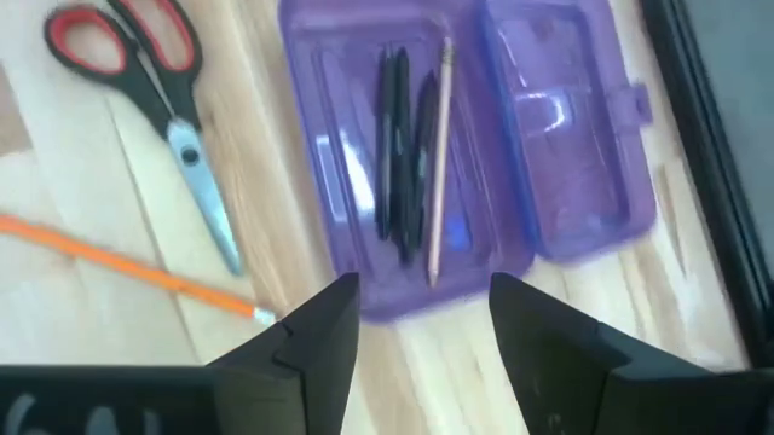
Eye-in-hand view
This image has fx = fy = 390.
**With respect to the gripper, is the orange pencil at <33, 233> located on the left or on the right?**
left

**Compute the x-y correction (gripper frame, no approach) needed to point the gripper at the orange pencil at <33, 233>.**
208 mm to the left, 27 mm down

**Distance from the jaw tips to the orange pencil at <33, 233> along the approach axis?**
103 mm

